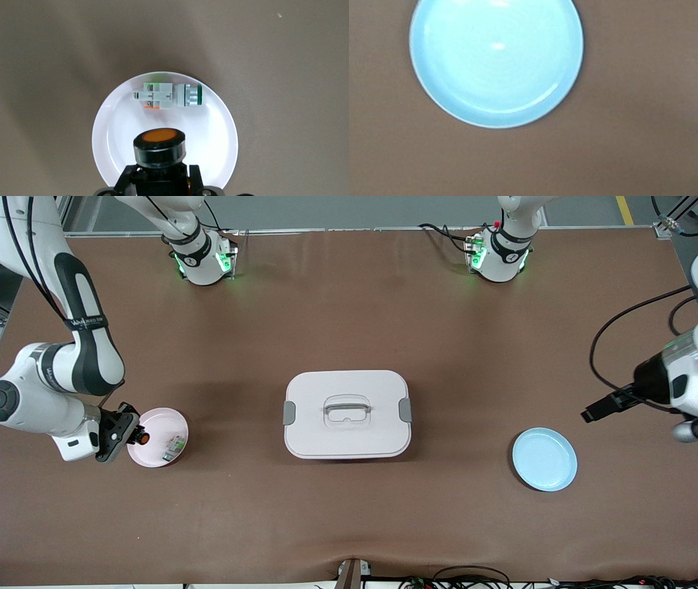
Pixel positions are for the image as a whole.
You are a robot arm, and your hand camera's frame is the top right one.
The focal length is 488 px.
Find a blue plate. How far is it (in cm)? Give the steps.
Location: (497, 42)
Opposite edges: (409, 42), (583, 42)
Size in the image = 583 - 409 = 174 px
Actual size: about 18.7 cm
Distance from the camera = focal length * actual size / size in the image = 488 * 18.7 / 174 = 52.4 cm
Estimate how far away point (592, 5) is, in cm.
54.7
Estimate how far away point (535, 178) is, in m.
0.562
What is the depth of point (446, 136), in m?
0.549
